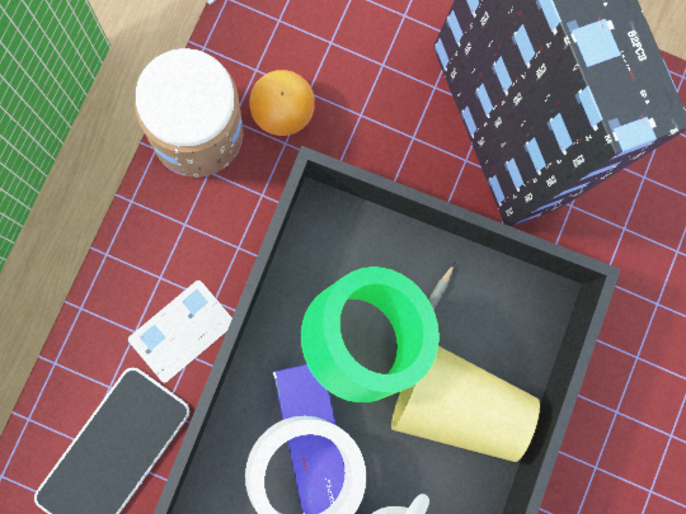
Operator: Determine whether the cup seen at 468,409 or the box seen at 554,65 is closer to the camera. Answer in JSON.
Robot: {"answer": "box"}
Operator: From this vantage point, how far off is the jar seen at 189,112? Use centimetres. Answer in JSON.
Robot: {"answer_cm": 80.1}
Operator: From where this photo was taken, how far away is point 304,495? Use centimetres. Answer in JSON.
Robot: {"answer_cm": 85.5}
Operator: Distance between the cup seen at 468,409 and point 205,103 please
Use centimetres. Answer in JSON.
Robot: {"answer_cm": 33.8}
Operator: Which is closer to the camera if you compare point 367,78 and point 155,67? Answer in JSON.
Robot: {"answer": "point 155,67"}
